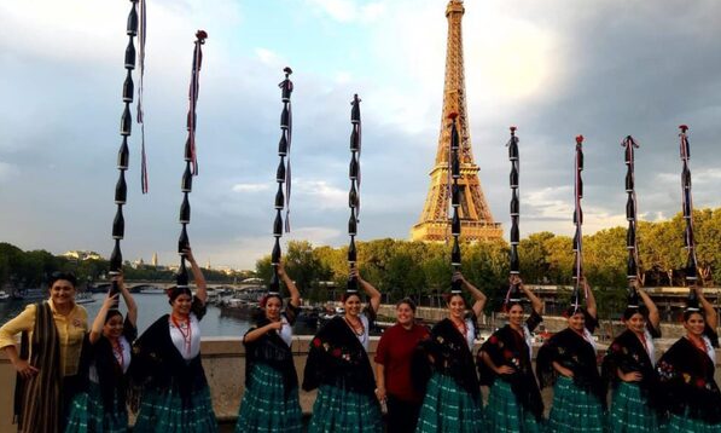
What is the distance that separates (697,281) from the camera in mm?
7704

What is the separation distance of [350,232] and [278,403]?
2.37m

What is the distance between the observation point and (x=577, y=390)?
22.3 feet

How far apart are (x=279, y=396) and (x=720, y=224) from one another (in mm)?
51078

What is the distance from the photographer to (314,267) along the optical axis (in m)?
72.9

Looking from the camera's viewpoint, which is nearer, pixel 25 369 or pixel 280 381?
pixel 25 369

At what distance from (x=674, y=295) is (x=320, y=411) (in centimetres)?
4957

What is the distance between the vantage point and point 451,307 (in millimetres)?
6509

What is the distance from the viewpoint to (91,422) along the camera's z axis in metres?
5.28

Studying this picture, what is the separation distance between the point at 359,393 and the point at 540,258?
6151 centimetres

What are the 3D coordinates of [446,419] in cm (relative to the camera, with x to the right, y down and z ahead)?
(88, 208, 615)

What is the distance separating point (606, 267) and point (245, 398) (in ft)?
167

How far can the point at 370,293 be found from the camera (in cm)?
698

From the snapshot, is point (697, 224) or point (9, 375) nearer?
point (9, 375)

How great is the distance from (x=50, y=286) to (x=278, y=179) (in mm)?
2915

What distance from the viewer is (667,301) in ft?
161

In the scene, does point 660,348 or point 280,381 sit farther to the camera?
point 660,348

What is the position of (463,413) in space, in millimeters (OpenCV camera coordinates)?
(1064, 2034, 6181)

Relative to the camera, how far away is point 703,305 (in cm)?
727

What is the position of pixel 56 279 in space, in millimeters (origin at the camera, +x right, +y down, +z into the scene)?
(-2689, 561, 5267)

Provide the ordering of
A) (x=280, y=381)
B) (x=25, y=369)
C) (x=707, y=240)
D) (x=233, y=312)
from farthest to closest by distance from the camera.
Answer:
(x=233, y=312) → (x=707, y=240) → (x=280, y=381) → (x=25, y=369)

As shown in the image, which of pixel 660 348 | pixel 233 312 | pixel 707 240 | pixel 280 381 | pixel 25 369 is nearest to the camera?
pixel 25 369

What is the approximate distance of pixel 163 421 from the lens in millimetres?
5580
